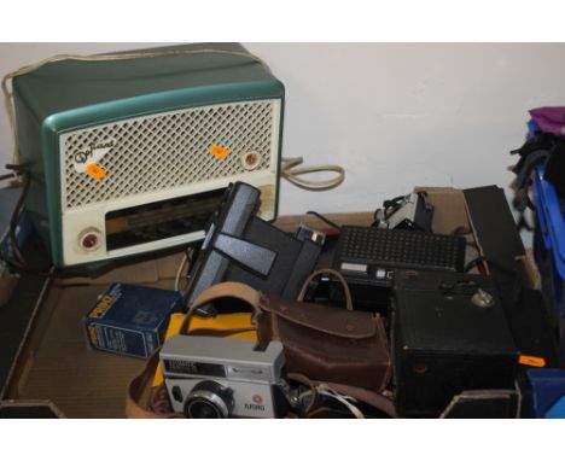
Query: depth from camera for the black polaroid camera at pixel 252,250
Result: 130.2 centimetres
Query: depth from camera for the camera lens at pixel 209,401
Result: 115.4 centimetres
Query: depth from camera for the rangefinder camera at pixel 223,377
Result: 115.8 centimetres
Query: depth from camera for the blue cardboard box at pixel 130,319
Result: 135.5 centimetres
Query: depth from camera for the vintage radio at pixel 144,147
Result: 127.6 centimetres
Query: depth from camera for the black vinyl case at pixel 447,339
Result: 114.9 centimetres
